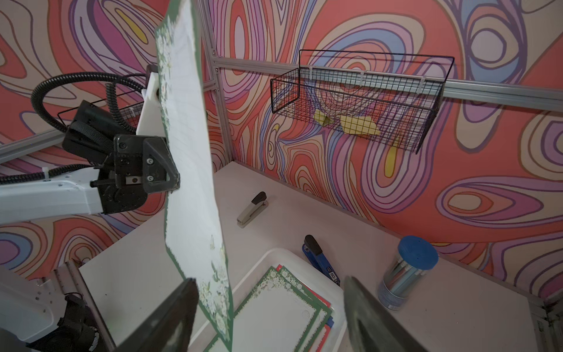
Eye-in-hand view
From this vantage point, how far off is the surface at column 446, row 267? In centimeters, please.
Its depth is about 58.8 centimeters.

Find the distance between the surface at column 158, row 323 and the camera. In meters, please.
It's roughly 0.068 meters from the lens.

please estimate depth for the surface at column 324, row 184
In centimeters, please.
82.3 centimeters or so.

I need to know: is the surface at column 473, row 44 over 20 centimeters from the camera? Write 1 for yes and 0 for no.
1

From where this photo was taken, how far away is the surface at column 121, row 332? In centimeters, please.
Roughly 50.1 centimeters.

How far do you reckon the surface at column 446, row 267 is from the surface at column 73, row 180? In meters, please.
approx 0.906 meters

